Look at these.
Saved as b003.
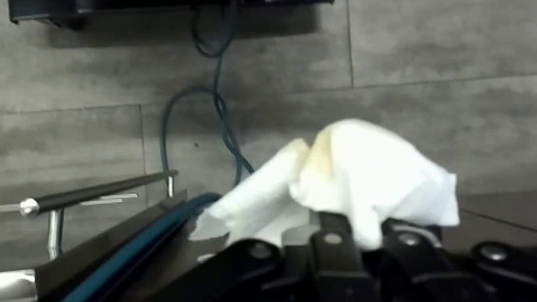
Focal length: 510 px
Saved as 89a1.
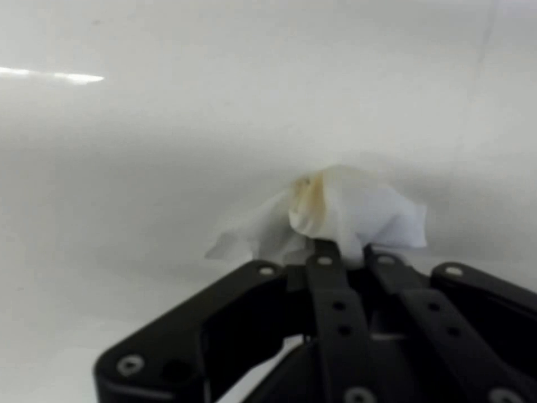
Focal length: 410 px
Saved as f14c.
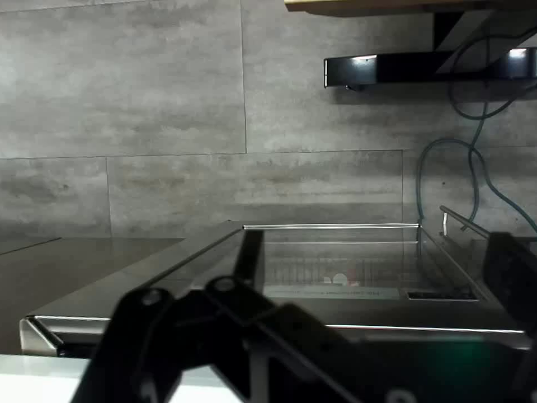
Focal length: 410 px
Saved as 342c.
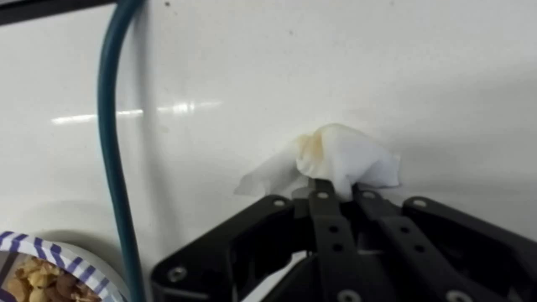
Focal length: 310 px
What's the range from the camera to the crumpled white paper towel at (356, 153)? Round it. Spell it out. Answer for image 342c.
Fifteen centimetres
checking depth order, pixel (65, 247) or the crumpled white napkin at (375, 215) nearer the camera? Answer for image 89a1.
The crumpled white napkin at (375, 215)
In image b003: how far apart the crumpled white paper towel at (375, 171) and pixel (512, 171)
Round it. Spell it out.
One hundred eleven centimetres
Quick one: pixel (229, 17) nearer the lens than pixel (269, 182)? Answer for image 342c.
Yes
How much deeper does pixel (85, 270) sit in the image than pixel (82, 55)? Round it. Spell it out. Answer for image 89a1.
Four centimetres
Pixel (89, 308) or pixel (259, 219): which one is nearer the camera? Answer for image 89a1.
Pixel (259, 219)
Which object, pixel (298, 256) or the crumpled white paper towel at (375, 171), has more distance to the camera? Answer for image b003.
The crumpled white paper towel at (375, 171)
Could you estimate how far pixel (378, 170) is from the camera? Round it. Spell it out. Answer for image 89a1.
Sixteen centimetres
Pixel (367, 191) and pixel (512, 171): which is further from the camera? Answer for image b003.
Pixel (512, 171)
